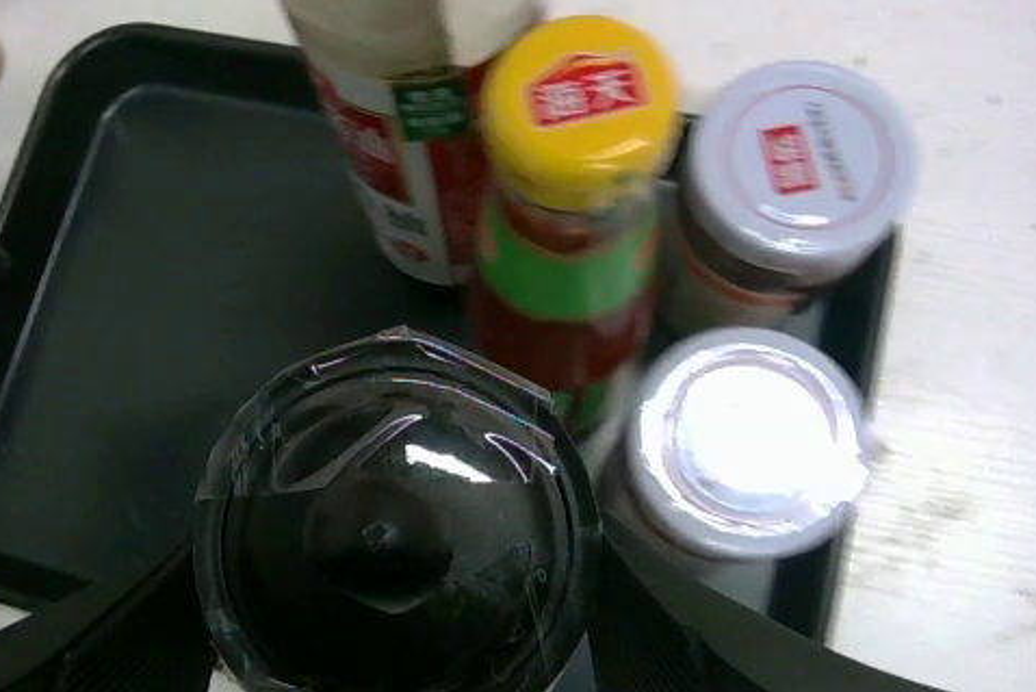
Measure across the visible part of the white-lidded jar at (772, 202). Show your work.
True span ~ 5.9 cm
Edges: (679, 185), (894, 226)
Span in the image = sqrt((894 - 679)**2 + (226 - 185)**2) = 219 px
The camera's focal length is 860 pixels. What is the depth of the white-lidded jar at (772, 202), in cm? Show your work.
Depth = focal length * true span / span in the image = 860 * 5.9 / 219 = 23.2 cm
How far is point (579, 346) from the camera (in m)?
0.211
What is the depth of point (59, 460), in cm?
34.4
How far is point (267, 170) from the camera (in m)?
0.362
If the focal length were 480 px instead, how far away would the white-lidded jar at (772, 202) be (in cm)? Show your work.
Depth = focal length * true span / span in the image = 480 * 5.9 / 219 = 12.9 cm
